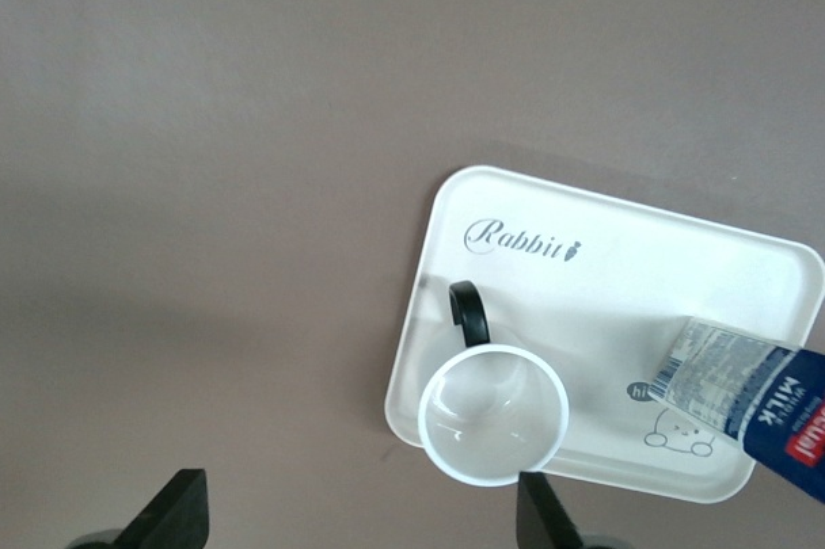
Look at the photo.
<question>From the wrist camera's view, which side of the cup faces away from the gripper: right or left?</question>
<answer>right</answer>
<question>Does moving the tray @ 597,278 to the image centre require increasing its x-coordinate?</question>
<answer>no</answer>
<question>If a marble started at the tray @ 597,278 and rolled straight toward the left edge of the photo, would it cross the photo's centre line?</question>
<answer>yes</answer>
